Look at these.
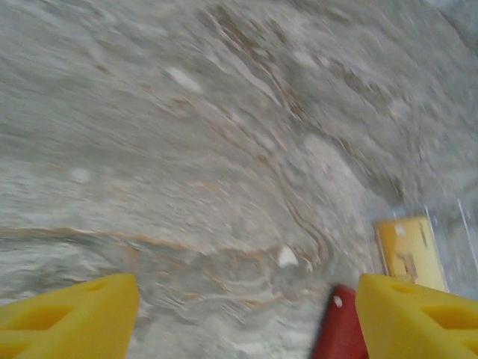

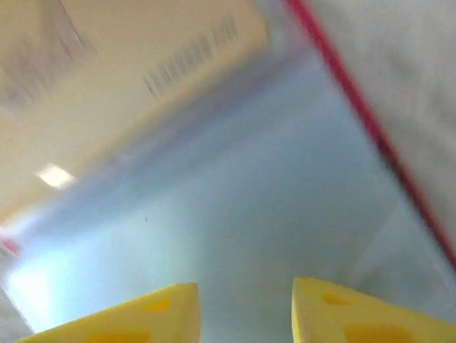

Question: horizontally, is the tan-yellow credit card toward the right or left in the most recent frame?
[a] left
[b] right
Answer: a

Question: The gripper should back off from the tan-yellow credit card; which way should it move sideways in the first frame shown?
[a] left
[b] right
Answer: a

